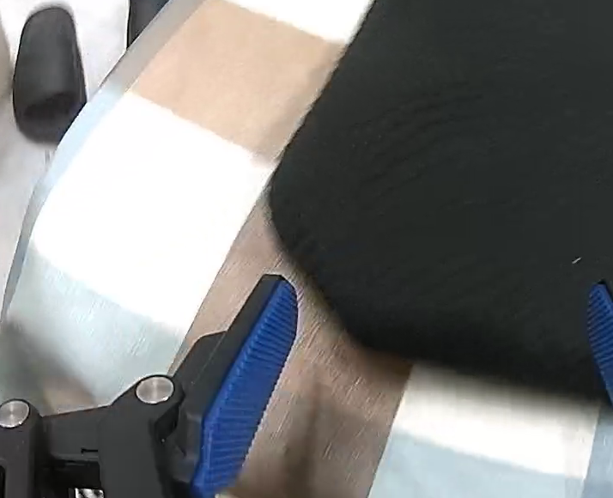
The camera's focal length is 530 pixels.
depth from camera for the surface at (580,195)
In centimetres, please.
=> Looks like 18.1 cm.
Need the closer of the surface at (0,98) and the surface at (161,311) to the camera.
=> The surface at (161,311) is closer.
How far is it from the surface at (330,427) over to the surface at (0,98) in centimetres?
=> Looks like 84.6 cm.
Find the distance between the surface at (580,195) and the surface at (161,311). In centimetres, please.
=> It comes to 15.8 cm.
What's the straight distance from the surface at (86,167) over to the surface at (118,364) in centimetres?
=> About 7.4 cm, straight-line.
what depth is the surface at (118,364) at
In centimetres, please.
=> It's about 16.6 cm away.
